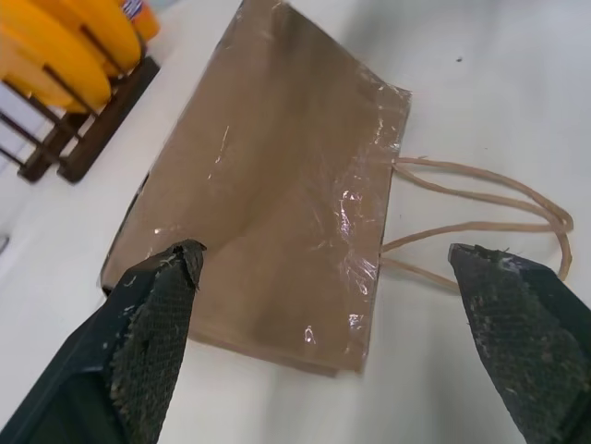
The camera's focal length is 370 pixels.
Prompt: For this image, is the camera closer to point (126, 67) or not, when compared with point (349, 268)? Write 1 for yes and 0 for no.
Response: 0

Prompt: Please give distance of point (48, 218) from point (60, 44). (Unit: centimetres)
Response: 18.1 centimeters

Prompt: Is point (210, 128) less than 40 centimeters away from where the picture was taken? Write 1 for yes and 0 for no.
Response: 1

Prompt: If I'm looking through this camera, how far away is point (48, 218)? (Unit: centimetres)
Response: 38.5 centimeters

